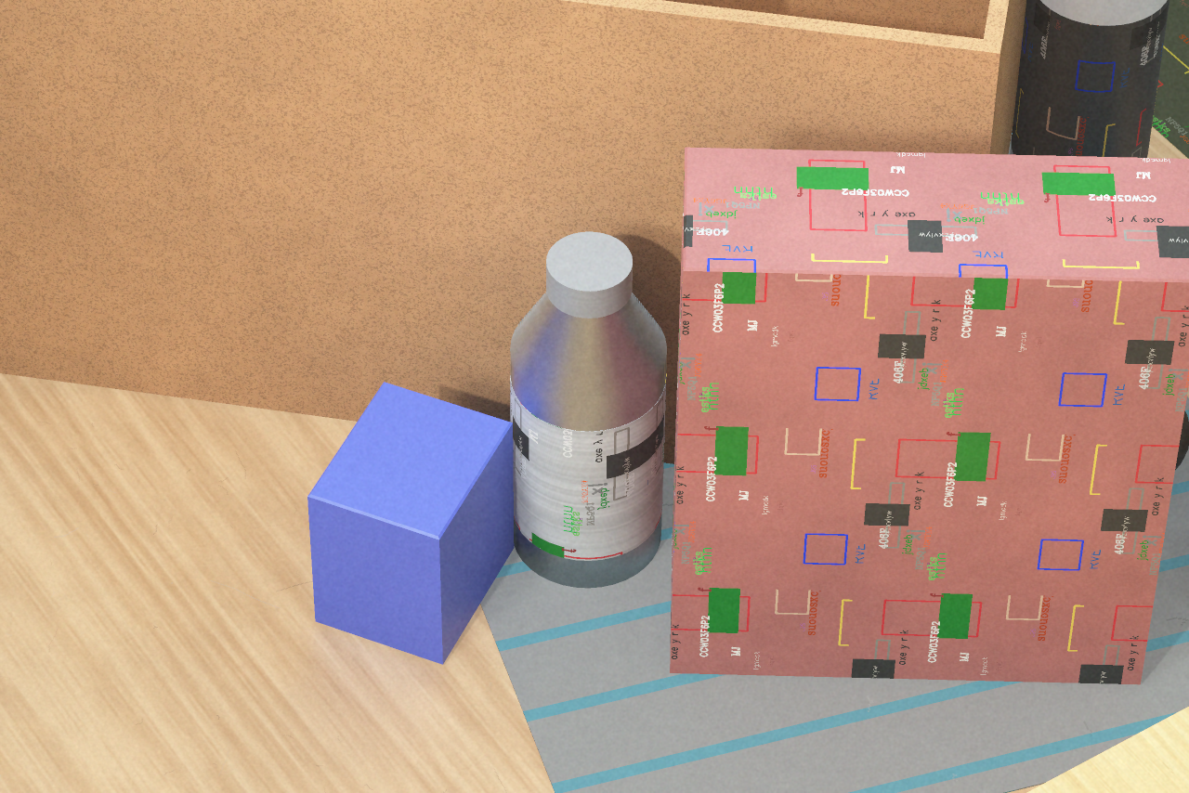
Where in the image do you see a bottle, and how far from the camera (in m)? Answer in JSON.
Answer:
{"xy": [588, 420], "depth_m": 1.407}

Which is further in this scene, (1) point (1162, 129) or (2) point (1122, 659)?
(1) point (1162, 129)

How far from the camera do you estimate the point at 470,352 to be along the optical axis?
1.49 m

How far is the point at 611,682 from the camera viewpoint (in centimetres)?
143.9

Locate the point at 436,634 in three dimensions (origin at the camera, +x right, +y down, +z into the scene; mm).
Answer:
(-56, 85, 1432)

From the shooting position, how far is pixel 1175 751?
0.86 m

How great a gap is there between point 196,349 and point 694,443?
24.7 centimetres

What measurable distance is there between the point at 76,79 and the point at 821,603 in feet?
1.06

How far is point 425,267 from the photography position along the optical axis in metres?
1.47

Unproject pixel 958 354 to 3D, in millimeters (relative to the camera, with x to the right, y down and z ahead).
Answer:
(120, -14, 1323)

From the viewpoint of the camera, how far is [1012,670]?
4.709 ft

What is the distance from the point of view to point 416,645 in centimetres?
144.2

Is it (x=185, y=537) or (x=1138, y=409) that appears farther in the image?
(x=185, y=537)

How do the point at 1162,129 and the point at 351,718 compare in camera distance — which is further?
the point at 1162,129

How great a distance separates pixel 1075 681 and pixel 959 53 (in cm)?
24.0

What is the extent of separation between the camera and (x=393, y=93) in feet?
4.62

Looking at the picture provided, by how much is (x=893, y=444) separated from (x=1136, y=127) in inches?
11.21

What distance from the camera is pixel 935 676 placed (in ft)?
4.72
